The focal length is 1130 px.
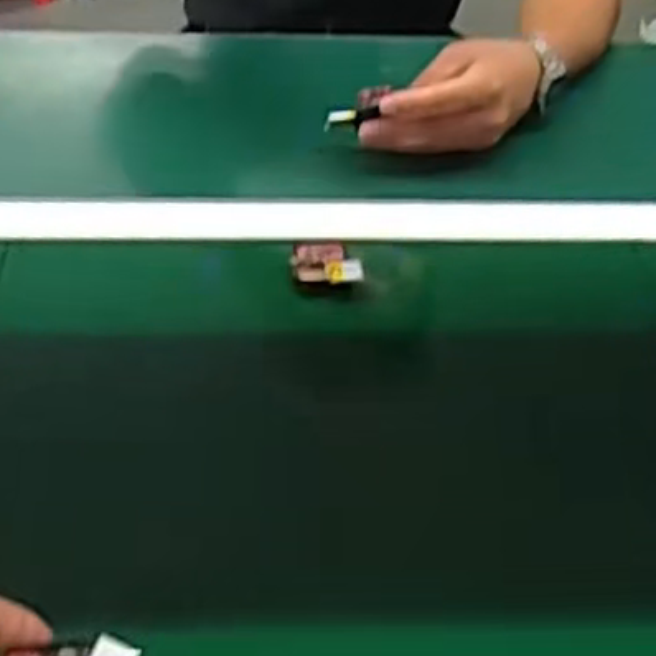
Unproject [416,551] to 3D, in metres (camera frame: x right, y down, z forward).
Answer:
(0.051, 0.129, 0.663)

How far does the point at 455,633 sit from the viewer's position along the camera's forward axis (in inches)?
25.64

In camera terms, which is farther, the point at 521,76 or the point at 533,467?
the point at 521,76

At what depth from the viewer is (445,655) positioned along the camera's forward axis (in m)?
0.648

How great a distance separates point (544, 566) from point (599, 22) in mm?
511

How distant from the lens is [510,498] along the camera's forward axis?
0.667 meters

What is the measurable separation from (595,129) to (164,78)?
0.415 metres

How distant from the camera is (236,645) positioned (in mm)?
639

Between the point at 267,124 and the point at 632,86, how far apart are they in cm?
30.1

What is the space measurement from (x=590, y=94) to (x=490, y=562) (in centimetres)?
43.0

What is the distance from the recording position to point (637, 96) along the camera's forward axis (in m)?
0.898

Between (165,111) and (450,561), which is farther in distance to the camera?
(165,111)

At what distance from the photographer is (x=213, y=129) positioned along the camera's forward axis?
3.140 feet

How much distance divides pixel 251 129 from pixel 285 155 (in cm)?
5.7

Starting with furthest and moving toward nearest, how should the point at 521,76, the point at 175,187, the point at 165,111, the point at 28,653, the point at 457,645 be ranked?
the point at 165,111 > the point at 175,187 > the point at 521,76 > the point at 457,645 > the point at 28,653

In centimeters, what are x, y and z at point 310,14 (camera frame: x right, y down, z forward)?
(-1.8, -32.4, 115.4)

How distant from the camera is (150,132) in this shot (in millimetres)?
983

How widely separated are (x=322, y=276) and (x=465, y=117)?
17.5 centimetres

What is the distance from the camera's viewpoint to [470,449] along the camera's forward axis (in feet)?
2.219

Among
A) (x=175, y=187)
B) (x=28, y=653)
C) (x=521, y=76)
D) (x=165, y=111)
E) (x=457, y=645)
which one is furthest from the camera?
(x=165, y=111)

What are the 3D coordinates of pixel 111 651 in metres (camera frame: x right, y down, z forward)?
(-0.088, 0.131, 0.469)

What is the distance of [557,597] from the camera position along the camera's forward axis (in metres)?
0.658

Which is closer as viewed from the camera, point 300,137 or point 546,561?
point 546,561
